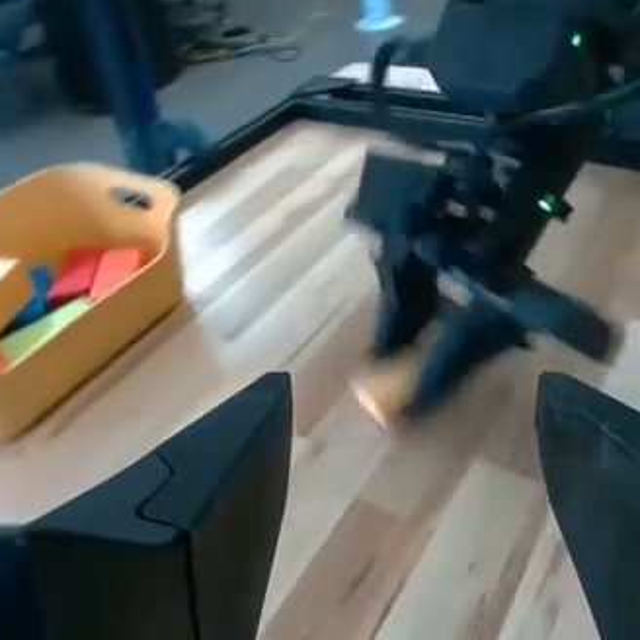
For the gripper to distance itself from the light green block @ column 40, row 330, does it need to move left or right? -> right
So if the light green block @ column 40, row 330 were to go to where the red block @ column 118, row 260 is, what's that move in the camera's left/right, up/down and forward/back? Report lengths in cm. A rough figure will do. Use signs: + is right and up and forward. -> [3, 5, 5]
